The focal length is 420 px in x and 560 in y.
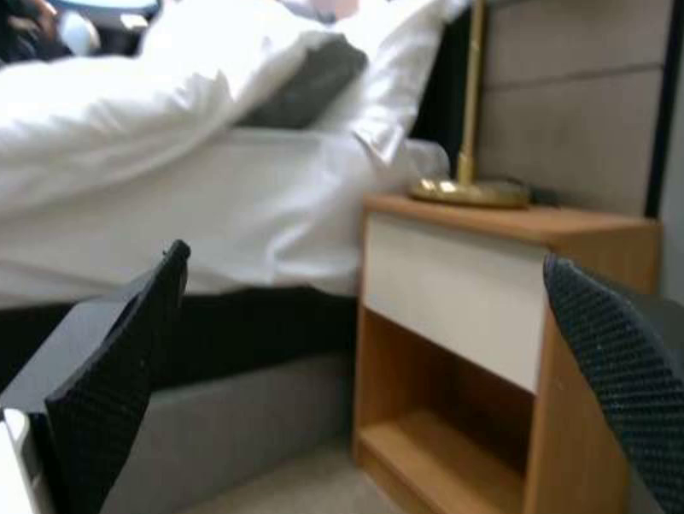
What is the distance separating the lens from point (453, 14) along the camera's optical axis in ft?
3.116

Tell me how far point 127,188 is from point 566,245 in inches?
23.78

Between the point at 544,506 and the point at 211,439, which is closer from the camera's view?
the point at 544,506

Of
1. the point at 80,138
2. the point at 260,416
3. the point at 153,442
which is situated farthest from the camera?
the point at 260,416

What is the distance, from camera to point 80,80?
22.67 inches

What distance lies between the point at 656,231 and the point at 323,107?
655 mm

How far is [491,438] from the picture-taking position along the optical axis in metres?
0.850

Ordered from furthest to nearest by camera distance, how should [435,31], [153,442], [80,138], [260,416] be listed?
[435,31]
[260,416]
[153,442]
[80,138]

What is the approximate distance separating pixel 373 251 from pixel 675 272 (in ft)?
1.608

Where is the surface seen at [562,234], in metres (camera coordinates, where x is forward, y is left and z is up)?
(0.502, -0.263, 0.019)

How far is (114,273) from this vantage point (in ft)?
2.078

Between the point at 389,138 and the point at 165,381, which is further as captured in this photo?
the point at 389,138

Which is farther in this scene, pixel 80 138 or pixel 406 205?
pixel 406 205

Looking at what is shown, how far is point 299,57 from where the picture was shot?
0.803 meters

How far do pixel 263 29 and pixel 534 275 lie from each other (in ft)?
1.814

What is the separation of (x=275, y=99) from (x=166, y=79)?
0.252m

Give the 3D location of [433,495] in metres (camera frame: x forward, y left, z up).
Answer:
(0.685, -0.151, -0.298)

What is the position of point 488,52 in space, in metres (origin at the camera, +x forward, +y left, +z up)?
(0.945, -0.325, 0.341)

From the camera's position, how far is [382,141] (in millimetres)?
855

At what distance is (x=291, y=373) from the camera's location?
840 millimetres

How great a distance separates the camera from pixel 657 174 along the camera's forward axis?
2.227ft

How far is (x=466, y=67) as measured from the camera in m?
0.970

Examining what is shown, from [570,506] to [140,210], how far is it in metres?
0.728
